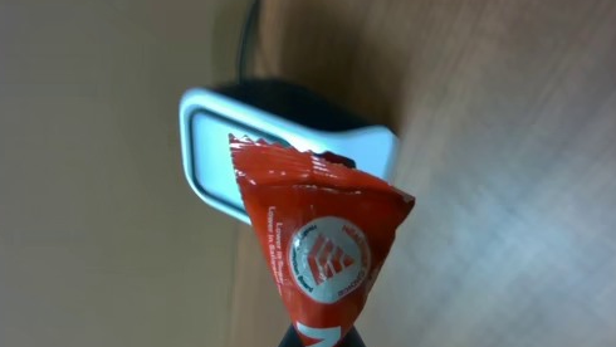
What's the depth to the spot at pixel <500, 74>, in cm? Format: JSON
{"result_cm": 19.7}
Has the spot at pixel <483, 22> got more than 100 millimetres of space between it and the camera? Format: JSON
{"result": true}
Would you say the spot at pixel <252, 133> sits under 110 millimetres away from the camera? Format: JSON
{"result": false}
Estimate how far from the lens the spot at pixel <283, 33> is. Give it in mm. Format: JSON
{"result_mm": 305}
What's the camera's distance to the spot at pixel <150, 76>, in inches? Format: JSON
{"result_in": 11.6}
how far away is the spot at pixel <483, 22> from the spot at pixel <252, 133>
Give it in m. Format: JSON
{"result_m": 0.138}
